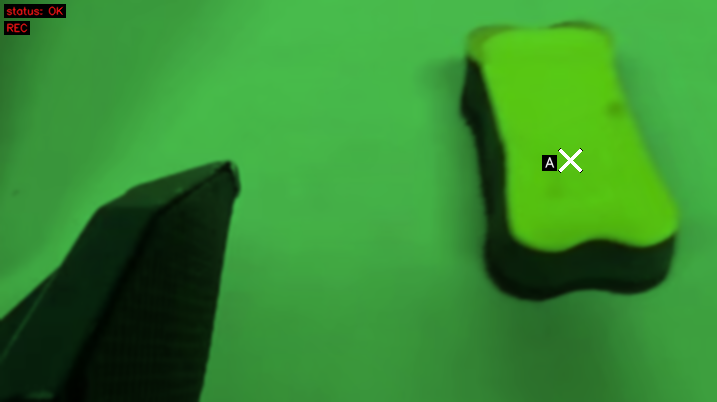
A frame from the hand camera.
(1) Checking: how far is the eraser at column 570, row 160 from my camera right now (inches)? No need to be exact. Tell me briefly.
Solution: Approximately 6 inches.
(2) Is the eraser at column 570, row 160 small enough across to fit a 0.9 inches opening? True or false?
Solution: False
